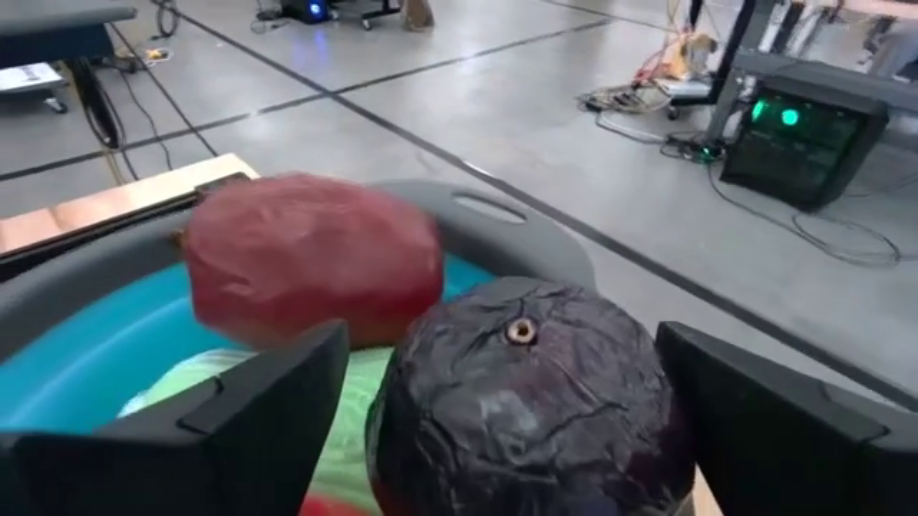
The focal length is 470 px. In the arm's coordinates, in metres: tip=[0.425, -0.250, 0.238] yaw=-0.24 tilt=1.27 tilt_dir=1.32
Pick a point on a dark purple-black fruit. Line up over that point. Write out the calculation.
Dark purple-black fruit: at (524, 394)
Spot straight below the gripper: (505, 341)
Gap right in the picture ≈ 0.000 m
Gap up in the picture ≈ -0.029 m
Picture right, in the arm's axes = (cos(yaw), sin(yaw)) = (cos(-0.24), sin(-0.24)) = (0.971, -0.238)
Picture up, in the arm's axes = (-sin(yaw), cos(yaw)) = (0.238, 0.971)
Move = gap right · picture right + gap up · picture up = 0.000 · (0.971, -0.238) + (-0.029) · (0.238, 0.971) = (-0.007, -0.028) m
Goal = tip + move = (0.425, -0.250) + (-0.007, -0.028) = (0.418, -0.278) m
Distance to move = √((-0.007)² + (-0.028)²) = 0.029 m
Lined up before the move (within 0.02 m)? 0.029 ≥ 0.02, so no
